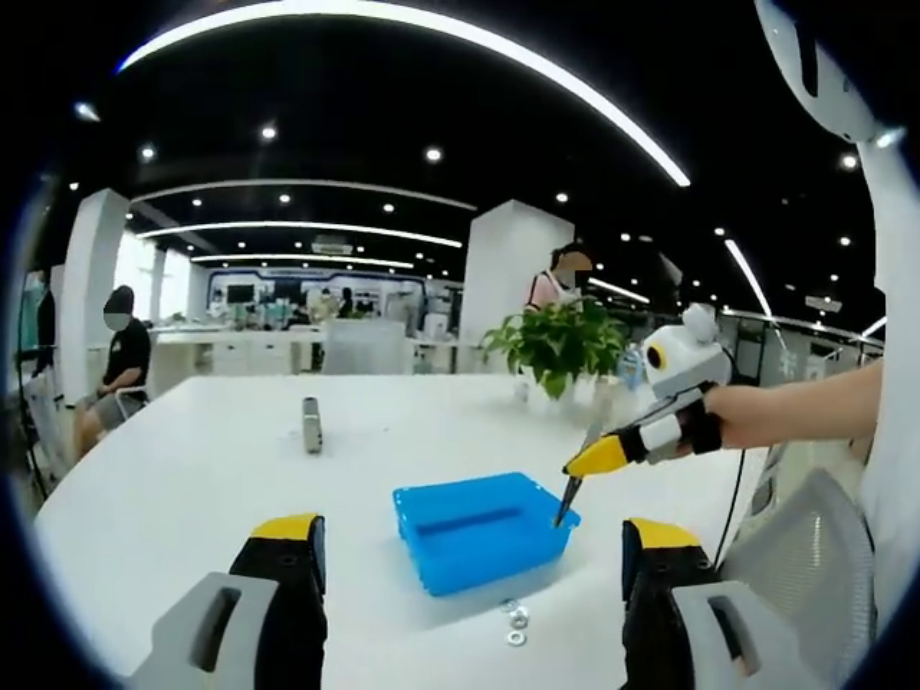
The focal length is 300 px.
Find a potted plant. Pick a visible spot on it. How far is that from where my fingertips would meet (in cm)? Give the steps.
Where the fingertips would meet: at (486, 515), depth ≈ 11.6 cm
Potted plant: at (561, 344), depth ≈ 69.0 cm
Forward = object depth − fingertip depth = 69.0 − 11.6 = 57.4 cm
Right of the fingertips ≈ 19.2 cm
Down from the fingertips ≈ -12.6 cm
Total distance = √(forward² + right² + down²) = √(57.4² + 19.2² + (-12.6)²) = 61.8 cm
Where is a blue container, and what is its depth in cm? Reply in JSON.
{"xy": [475, 532], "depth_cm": 31.4}
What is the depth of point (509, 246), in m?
3.024
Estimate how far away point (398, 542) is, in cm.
28.4
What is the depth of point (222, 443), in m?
0.396
